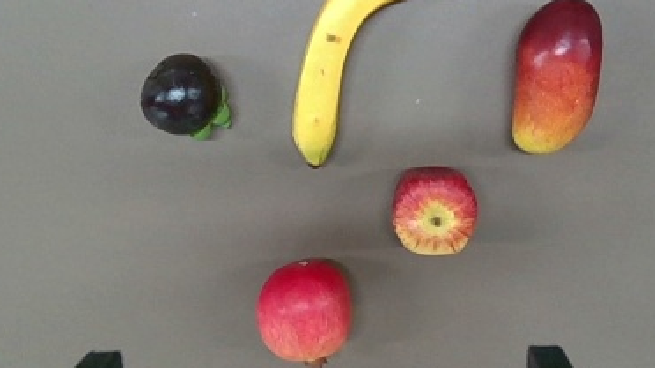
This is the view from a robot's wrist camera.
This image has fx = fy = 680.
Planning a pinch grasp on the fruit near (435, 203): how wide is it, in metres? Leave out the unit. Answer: 0.064
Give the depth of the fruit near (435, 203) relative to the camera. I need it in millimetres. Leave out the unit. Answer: 509
